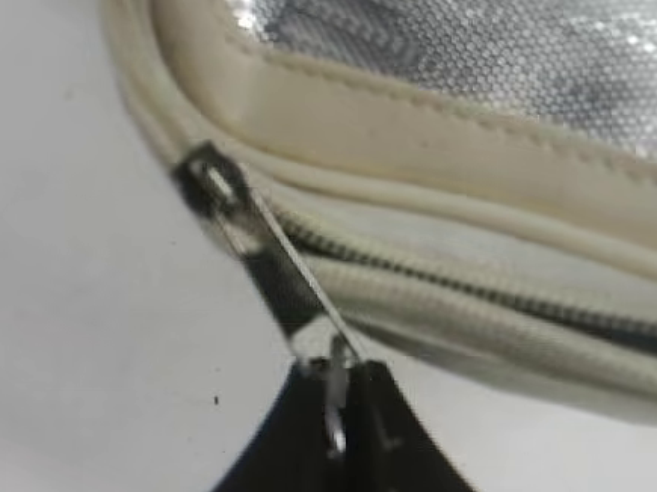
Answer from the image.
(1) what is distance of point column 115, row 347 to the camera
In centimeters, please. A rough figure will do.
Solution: 24
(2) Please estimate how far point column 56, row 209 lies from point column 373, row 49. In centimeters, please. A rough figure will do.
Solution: 17
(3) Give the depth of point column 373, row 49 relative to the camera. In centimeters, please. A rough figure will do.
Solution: 10
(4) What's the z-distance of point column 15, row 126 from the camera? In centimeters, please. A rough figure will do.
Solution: 25
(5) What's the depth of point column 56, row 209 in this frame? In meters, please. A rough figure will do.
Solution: 0.25
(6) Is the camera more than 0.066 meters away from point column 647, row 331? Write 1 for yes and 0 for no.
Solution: 1
